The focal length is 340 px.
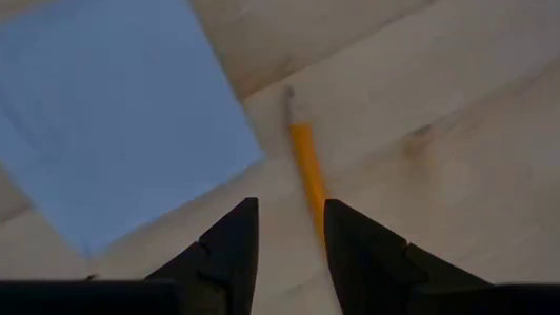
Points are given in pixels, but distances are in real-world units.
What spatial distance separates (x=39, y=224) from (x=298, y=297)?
12.1cm

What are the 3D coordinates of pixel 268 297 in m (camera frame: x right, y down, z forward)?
(-0.006, 0.069, 0.168)

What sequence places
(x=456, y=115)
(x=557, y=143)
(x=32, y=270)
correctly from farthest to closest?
(x=557, y=143)
(x=456, y=115)
(x=32, y=270)

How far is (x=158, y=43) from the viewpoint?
109 millimetres

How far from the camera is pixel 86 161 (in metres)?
0.118

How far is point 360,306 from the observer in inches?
3.06

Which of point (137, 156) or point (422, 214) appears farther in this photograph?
point (422, 214)

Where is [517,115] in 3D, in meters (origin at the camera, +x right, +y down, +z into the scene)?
(0.108, -0.019, 0.160)

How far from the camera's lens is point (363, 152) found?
147mm

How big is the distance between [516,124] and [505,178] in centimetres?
2.9

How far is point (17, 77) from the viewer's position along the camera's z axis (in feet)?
0.335

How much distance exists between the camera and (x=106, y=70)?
0.108 meters

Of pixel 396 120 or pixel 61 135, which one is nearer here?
pixel 61 135

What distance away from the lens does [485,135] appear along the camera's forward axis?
16.0cm

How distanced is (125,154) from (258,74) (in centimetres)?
5.6

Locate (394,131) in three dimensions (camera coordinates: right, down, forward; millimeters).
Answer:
(48, -11, 147)

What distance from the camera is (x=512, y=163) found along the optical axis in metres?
0.171

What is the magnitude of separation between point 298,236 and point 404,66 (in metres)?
0.085

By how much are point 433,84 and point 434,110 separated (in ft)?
0.037

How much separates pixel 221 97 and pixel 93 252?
0.082m

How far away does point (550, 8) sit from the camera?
14.2 centimetres

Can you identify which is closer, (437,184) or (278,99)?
(278,99)

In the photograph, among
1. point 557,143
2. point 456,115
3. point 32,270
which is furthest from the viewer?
point 557,143
